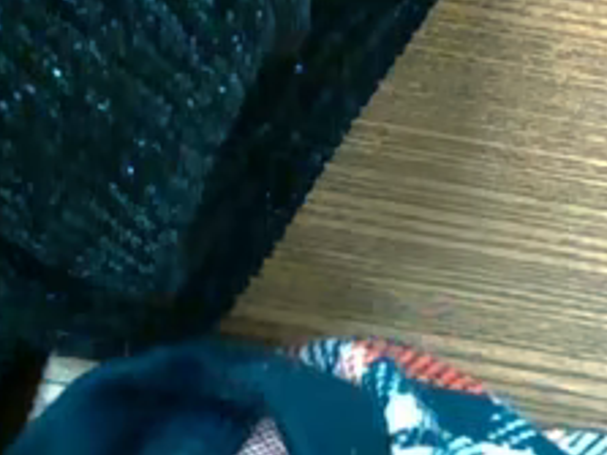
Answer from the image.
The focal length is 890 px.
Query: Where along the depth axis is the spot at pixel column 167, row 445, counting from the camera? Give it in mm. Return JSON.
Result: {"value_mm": 125}
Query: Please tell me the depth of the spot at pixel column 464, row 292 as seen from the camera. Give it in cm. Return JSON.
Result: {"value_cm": 14.7}
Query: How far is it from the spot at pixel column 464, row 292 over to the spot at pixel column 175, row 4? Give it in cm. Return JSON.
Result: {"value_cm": 8.8}
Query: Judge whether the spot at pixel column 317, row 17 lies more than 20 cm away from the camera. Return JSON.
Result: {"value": false}
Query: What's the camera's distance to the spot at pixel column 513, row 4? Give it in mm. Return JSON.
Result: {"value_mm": 164}
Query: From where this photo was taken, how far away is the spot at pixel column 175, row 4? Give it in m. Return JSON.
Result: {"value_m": 0.072}
